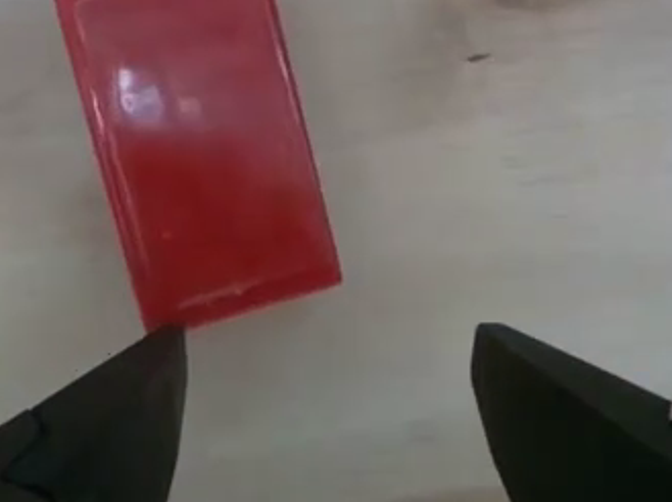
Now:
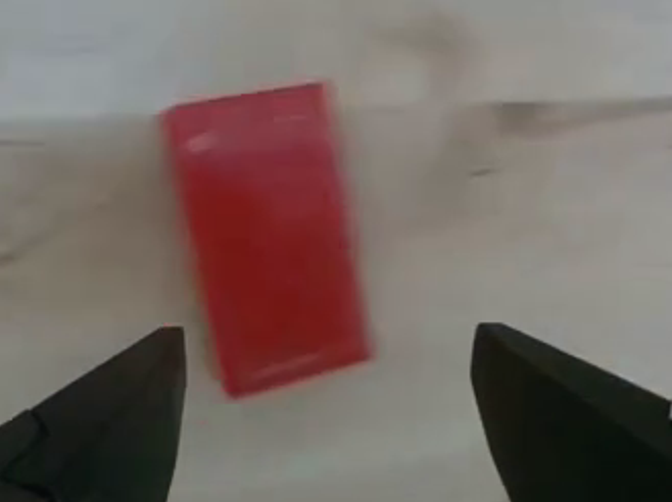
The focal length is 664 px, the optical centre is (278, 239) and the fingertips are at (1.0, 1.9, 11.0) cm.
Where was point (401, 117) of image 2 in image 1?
out of view
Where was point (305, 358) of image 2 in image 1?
[256, 284]
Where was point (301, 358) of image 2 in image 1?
[250, 284]
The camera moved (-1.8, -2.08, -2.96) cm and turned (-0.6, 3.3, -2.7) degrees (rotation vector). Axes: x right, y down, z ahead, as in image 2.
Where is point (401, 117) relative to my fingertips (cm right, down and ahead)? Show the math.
Match in image 1: out of view, so can't triangulate
Depth ≈ 16.4 cm
Right of the camera = (x − centre x) × depth ÷ focal length = (401 − 278) × 16.4 ÷ 664 = 3.0 cm
Down from the camera = (y − centre y) × depth ÷ focal length = (117 − 239) × 16.4 ÷ 664 = -3.0 cm
Offset = (right, down, depth) − fingertips = (3.0, -3.0, 16.4) − (1.0, 1.9, 11.0) = (2.0, -4.9, 5.4) cm
If I closed now, would that point be between the fingertips? no
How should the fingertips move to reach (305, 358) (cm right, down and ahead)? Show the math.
Match in image 1: (256, 284)
Lens distortion: small
Corrected for the turn = (256, 284) rotated by (0.6, -3.3, 2.7) degrees = (216, 275)
Parallax in x = 216 − 305 = -89 px
Pixels from centre = 216 − 278 = -62 px
Depth = (focal length × move right − pixels from centre × move ahead) ÷ parallax = (664 × (-1.8) − (-62) × (-2.96)) ÷ (-89) = (-1195.2 − 183.52) ÷ (-89) = -1378.72 ÷ (-89) = 15.5 cm
Right of the camera = (x − centre x) × depth ÷ focal length = (305 − 278) × 15.5 ÷ 664 = 0.6 cm
Down from the camera = (y − centre y) × depth ÷ focal length = (358 − 239) × 15.5 ÷ 664 = 2.8 cm
Offset = (right, down, depth) − fingertips = (0.6, 2.8, 15.5) − (1.0, 1.9, 11.0) = (-0.4, 0.9, 4.5) cm
If I closed now, would that point be between the fingertips? no
